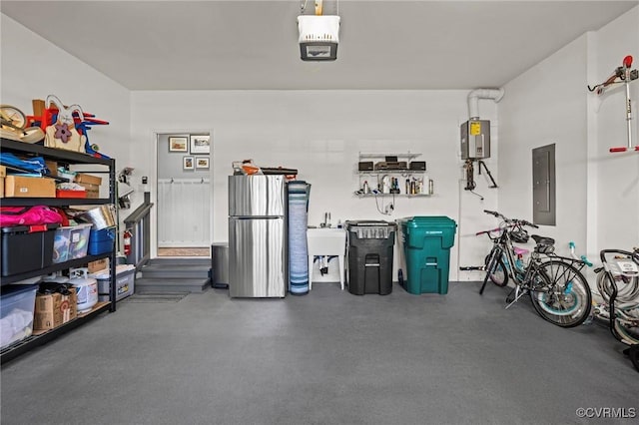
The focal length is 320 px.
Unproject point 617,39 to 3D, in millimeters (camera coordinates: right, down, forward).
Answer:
(2823, -1641, 3018)

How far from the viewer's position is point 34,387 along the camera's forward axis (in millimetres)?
2082

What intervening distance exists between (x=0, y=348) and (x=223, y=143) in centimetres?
343

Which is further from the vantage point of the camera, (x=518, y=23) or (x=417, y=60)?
(x=417, y=60)

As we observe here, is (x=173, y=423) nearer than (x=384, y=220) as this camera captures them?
Yes

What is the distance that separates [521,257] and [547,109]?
71.6 inches

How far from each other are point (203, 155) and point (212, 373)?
545 cm

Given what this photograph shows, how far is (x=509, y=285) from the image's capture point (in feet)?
14.9

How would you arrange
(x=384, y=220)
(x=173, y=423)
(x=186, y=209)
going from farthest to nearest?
(x=186, y=209) → (x=384, y=220) → (x=173, y=423)

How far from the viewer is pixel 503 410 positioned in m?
1.85

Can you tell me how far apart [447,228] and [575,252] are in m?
1.32

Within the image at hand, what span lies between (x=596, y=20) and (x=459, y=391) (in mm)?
3589

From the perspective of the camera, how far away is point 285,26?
123 inches

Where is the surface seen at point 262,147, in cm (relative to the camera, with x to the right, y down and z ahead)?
(-89, -101, 491)

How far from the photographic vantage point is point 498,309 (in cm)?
358

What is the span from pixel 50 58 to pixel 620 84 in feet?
19.0

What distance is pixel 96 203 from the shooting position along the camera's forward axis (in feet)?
10.5

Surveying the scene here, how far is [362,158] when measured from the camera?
4930mm

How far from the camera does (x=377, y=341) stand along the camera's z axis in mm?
2777

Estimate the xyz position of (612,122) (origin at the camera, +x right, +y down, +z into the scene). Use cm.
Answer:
(282, -87, 307)

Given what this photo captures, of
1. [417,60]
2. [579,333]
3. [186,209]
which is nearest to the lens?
[579,333]

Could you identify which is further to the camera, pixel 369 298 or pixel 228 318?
pixel 369 298

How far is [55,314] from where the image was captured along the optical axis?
277 cm
